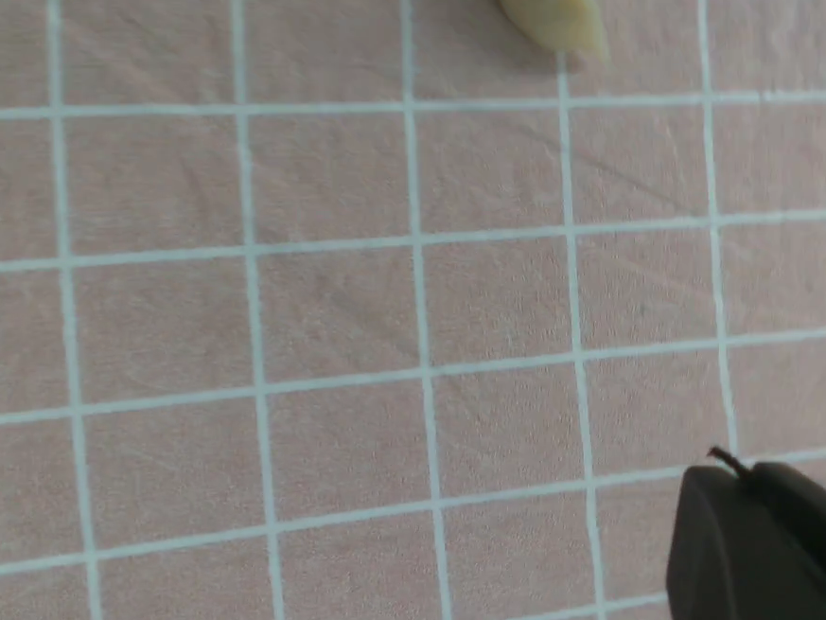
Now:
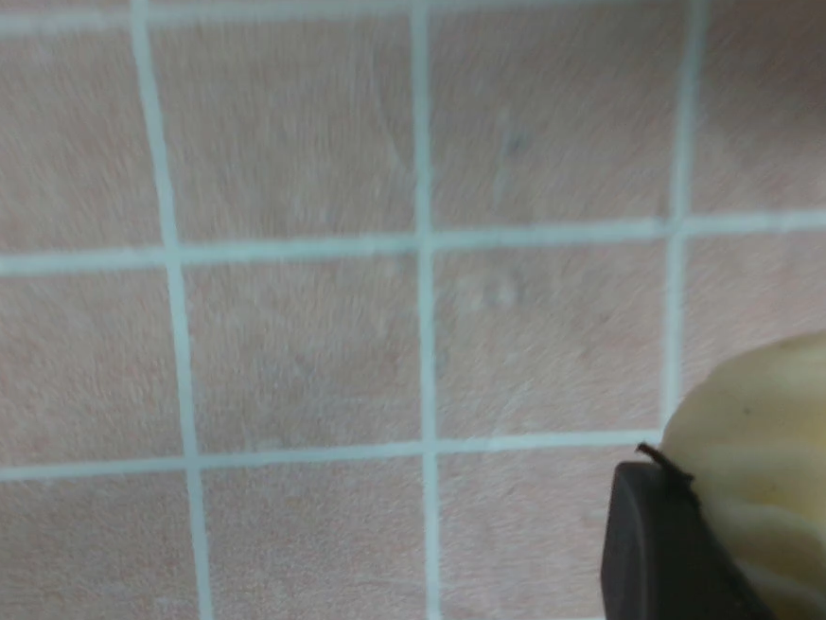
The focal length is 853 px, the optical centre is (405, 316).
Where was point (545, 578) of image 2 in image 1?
[463, 97]
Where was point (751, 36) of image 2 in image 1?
out of view
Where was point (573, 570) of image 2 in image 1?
[480, 92]
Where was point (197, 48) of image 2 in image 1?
out of view
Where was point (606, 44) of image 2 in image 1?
out of view
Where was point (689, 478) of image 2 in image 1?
on the gripper
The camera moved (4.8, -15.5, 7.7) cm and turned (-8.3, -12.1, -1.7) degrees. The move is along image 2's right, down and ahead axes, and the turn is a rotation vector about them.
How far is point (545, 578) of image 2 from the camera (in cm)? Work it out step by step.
Match in image 1: (463, 97)
Lens distortion: small
Corrected for the turn = (463, 97) rotated by (8.3, 12.1, 1.7) degrees = (667, -48)
Shift in y = -48 - 578 = -626 px
Pixels from centre = -48 - 316 = -364 px
Depth = (focal length * move down - pixels from centre * move ahead) / shift = (853 * (-15.5) - (-364) * 7.7) / (-626) = (-13221.5 - (-2802.8)) / (-626) = -10418.7 / (-626) = 16.6 cm
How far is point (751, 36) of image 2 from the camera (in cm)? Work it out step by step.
Match in image 1: out of view, so can't triangulate
Estimated depth: about 14.5 cm
